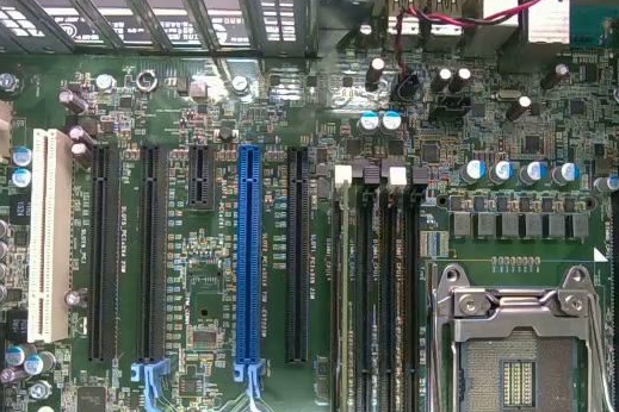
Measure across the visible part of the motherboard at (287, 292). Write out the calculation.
Real size ≈ 26.7 cm
Edges: (5, 297), (614, 288)
Apparent size = √((614 - 5)² + (297 - 288)²) = 609 px
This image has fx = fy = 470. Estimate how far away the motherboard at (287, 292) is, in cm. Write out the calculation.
Depth = focal length · real size / apparent size = 470 · 26.7 / 609 = 20.6 cm
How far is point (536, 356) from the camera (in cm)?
20.3
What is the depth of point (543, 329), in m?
0.200
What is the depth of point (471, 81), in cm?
21.0
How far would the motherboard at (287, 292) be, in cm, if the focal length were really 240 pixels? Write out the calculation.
Depth = focal length · real size / apparent size = 240 · 26.7 / 609 = 10.5 cm
